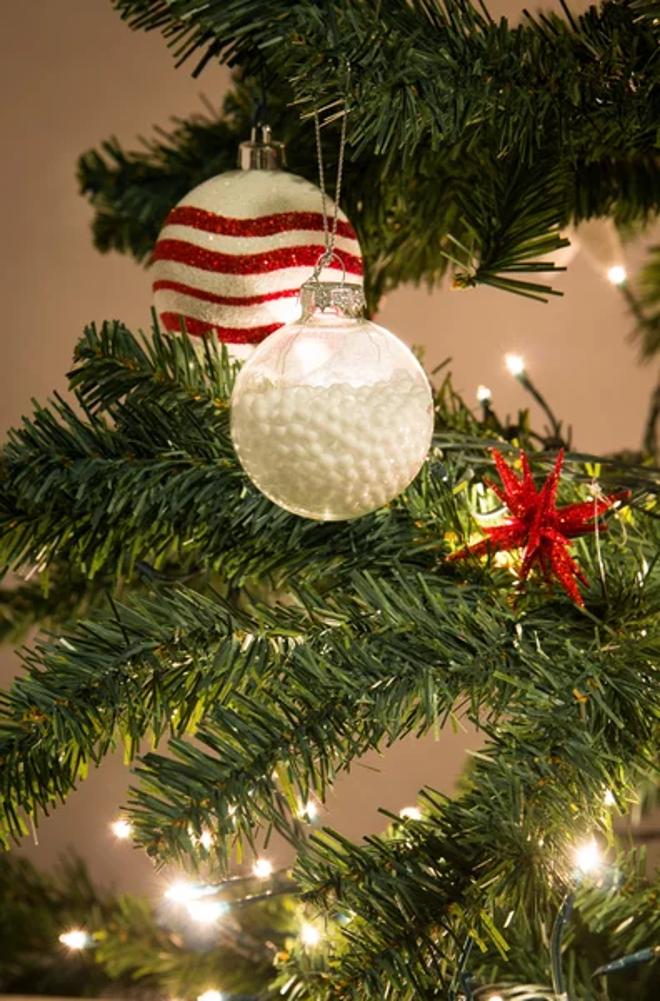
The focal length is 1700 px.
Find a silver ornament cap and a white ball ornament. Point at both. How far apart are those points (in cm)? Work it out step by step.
Silver ornament cap: pixel (332, 297), depth: about 51.4 cm
White ball ornament: pixel (332, 411), depth: about 48.7 cm
Difference in the image plane: about 3.6 cm
Depth difference = 51.4 - 48.7 = 2.7 cm
Distance = sqrt(difference in the image plane^2 + depth difference^2) = sqrt(3.6^2 + 2.7^2) = 4.5 cm
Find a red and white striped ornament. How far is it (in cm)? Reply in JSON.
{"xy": [244, 252], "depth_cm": 56.9}
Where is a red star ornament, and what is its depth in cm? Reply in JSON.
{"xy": [540, 524], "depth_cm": 52.5}
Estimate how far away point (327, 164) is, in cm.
65.6
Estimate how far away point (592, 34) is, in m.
0.529
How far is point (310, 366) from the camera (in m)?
0.490
